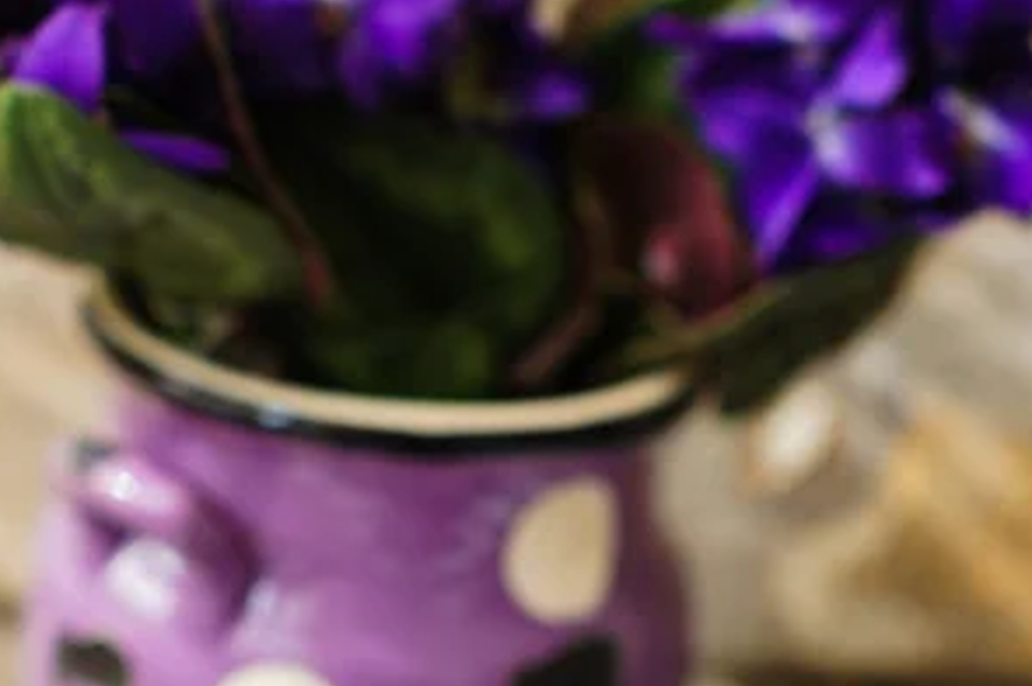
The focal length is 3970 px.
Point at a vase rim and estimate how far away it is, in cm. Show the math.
Pixel: (379, 411)
Edge pixels: (92, 334), (666, 418)
Size in pixels = √((666 - 92)² + (418 - 334)²) = 580 px
Real size ≈ 6.4 cm
Depth = focal length × real size / size in pixels = 3970 × 6.4 / 580 = 43.8 cm
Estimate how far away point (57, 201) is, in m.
0.412
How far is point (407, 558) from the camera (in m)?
0.439
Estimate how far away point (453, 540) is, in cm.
44.0
